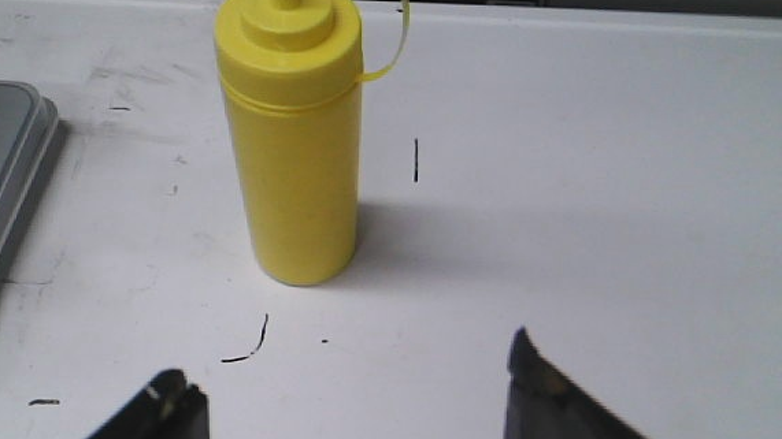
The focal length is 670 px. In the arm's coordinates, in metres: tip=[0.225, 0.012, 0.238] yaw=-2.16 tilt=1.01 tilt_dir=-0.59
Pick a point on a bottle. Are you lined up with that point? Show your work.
Bottle: pixel (286, 26)
Going straight down, the gripper lands: below the picture
Offset right in the picture ≈ -0.023 m
Offset up in the picture ≈ 0.172 m
Picture right, in the arm's axes = (cos(yaw), sin(yaw)) = (cos(-2.16), sin(-2.16)) = (-0.556, -0.831)
Picture up, in the arm's axes = (-sin(yaw), cos(yaw)) = (0.831, -0.556)
Move = offset right · picture right + offset up · picture up = -0.023 · (-0.556, -0.831) + 0.172 · (0.831, -0.556) = (0.156, -0.077) m
Goal = tip + move = (0.225, 0.012) + (0.156, -0.077) = (0.381, -0.065) m
Distance to move = √(0.156² + (-0.077)²) = 0.174 m
Lined up (within 0.02 m)? 0.174 ≥ 0.02, so no
